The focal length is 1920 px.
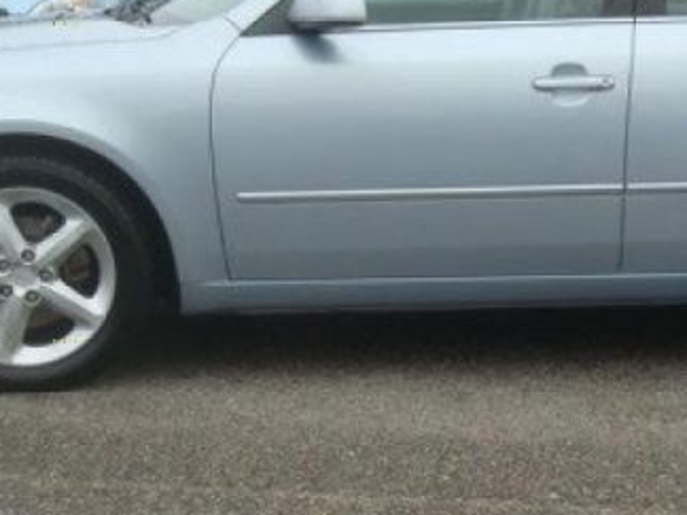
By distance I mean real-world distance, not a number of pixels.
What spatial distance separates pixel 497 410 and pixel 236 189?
93cm

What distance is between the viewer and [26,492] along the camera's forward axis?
176 inches

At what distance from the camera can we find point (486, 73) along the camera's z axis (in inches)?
209

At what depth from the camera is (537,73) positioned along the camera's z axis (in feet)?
17.4

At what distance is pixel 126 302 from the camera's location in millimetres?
5337

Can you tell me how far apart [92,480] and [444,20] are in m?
1.71

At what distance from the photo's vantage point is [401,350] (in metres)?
5.85

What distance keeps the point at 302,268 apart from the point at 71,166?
2.26 ft

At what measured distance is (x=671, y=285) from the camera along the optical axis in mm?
5457

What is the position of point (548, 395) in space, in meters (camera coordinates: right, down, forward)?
(0.57, 0.38, 5.33)

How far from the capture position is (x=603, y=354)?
228 inches

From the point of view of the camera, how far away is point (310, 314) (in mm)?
6228

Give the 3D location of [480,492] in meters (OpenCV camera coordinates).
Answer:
(0.32, 0.54, 4.43)

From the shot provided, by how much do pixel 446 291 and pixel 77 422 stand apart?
110 cm

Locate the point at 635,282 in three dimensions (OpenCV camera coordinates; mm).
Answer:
(831, 73, 5445)

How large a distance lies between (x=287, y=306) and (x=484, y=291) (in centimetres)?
56

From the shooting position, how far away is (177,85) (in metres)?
5.29
